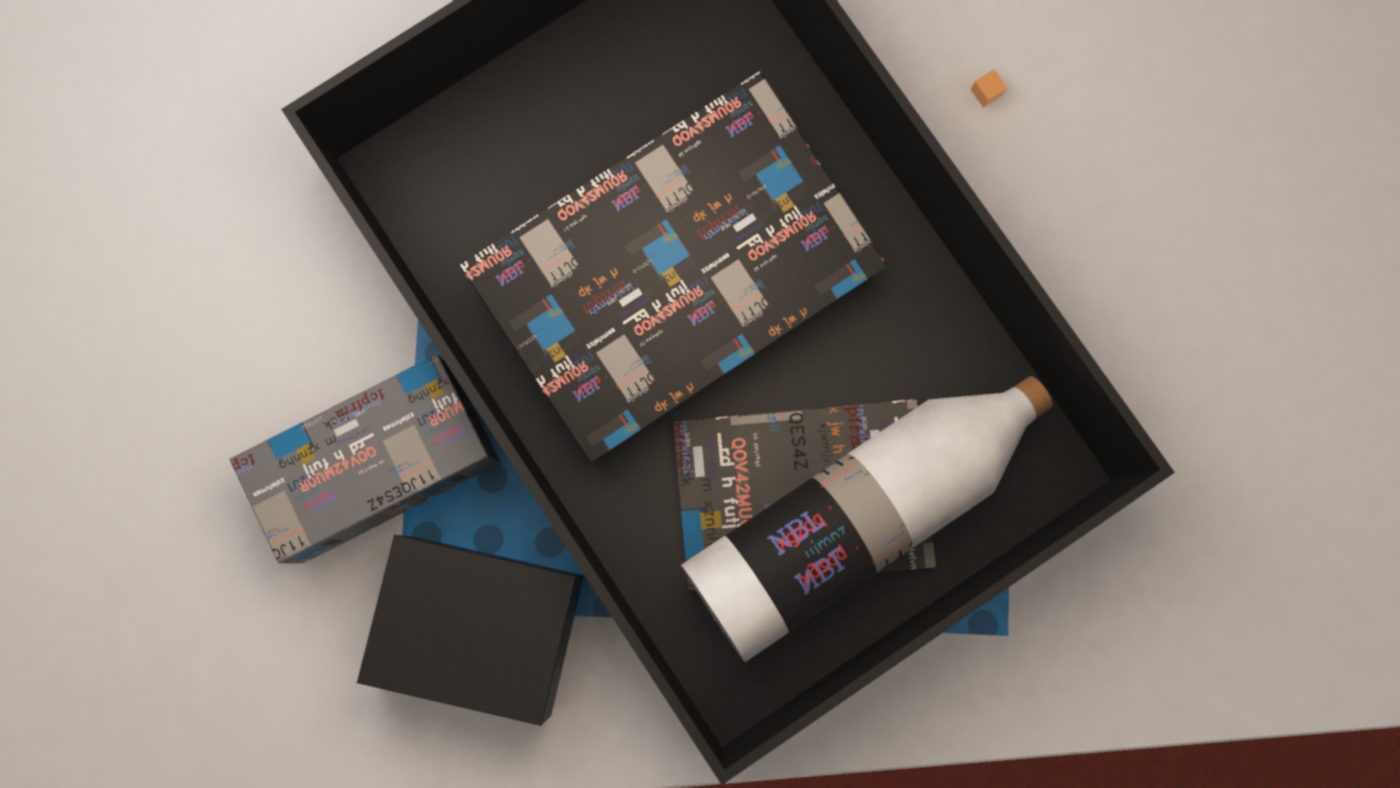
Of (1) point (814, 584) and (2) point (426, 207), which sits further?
(2) point (426, 207)

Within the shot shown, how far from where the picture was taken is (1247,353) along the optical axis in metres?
1.094

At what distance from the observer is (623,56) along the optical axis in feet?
3.689

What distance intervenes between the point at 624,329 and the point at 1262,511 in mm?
543

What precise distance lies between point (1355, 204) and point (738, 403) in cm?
54.9

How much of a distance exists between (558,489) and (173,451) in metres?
0.320

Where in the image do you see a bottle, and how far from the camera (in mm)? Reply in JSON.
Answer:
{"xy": [860, 514], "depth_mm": 974}

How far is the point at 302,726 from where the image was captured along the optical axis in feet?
3.467

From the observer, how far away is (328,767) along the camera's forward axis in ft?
3.454

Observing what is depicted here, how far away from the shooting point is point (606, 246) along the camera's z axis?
102.9 centimetres

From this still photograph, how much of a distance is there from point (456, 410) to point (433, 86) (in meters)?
0.285

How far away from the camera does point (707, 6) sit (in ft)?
3.707

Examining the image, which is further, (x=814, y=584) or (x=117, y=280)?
(x=117, y=280)

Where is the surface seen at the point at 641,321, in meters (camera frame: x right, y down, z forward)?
(-0.046, -0.057, 1.030)

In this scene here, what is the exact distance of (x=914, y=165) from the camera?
3.448ft

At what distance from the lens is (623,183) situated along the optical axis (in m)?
1.031

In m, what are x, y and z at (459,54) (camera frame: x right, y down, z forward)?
(-0.197, -0.278, 1.078)
